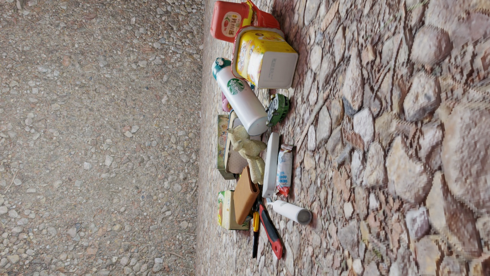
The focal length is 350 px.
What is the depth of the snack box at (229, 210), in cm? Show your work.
Opposite edges: (233, 190), (233, 229)
Physical size ≈ 12.3 cm
Apparent size = 229 − 190 = 39 px
Depth = focal length × physical size ÷ apparent size = 350 × 12.3 ÷ 39 = 110.4 cm
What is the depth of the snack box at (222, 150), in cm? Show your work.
Opposite edges: (220, 114), (227, 179)
Physical size ≈ 21.9 cm
Apparent size = √((227 − 220)² + (179 − 114)²) = 65 px
Depth = focal length × physical size ÷ apparent size = 350 × 21.9 ÷ 65 = 117.9 cm
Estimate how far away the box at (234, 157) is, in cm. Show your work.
Opposite edges: (234, 111), (226, 171)
Physical size ≈ 16.0 cm
Apparent size = √((234 − 226)² + (171 − 111)²) = 61 px
Depth = focal length × physical size ÷ apparent size = 350 × 16.0 ÷ 61 = 91.8 cm
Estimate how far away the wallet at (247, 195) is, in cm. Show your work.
Opposite edges: (247, 166), (239, 224)
Physical size ≈ 15.4 cm
Apparent size = √((247 − 239)² + (224 − 166)²) = 59 px
Depth = focal length × physical size ÷ apparent size = 350 × 15.4 ÷ 59 = 91.4 cm
